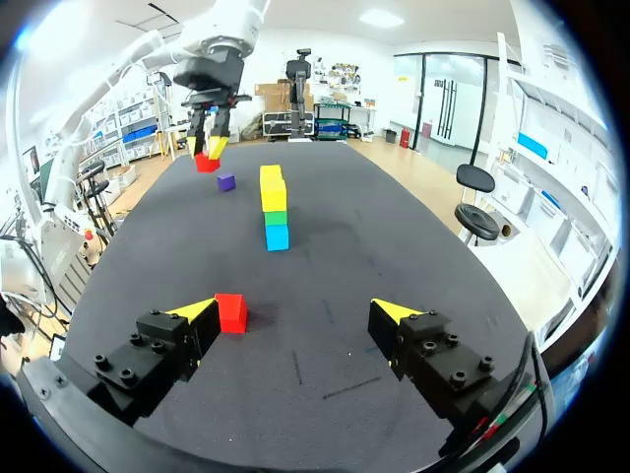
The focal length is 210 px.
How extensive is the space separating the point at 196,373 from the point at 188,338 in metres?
0.136

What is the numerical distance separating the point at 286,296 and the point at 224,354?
0.097 m

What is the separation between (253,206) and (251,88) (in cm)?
416.1

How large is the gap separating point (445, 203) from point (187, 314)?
8.915 feet

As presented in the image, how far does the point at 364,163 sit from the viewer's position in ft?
1.992

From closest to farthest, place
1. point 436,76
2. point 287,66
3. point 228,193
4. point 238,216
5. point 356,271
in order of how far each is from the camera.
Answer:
point 356,271, point 238,216, point 228,193, point 287,66, point 436,76

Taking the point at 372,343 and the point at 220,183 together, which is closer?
the point at 372,343

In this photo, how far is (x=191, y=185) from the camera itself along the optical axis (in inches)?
18.24

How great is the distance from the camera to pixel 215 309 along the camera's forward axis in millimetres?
99

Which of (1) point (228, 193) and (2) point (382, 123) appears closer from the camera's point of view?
(1) point (228, 193)

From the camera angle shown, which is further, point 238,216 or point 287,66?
point 287,66

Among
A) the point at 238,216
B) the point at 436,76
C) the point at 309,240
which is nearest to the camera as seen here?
the point at 309,240

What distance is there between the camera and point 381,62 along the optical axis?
3.473 metres

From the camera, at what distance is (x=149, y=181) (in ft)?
7.848

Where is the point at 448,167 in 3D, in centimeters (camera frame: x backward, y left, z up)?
(-325.7, -292.7, 124.4)

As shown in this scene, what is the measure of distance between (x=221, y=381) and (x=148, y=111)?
481.8 cm

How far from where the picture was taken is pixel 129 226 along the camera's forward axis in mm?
326

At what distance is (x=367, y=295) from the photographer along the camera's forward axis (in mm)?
232

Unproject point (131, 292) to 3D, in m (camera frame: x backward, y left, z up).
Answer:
(-0.208, 0.238, -0.088)

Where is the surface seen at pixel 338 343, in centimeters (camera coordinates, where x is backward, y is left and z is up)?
(-18.4, -3.7, -11.4)

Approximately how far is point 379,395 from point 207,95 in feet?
1.432

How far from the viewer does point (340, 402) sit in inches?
5.26

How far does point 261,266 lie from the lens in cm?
26.7
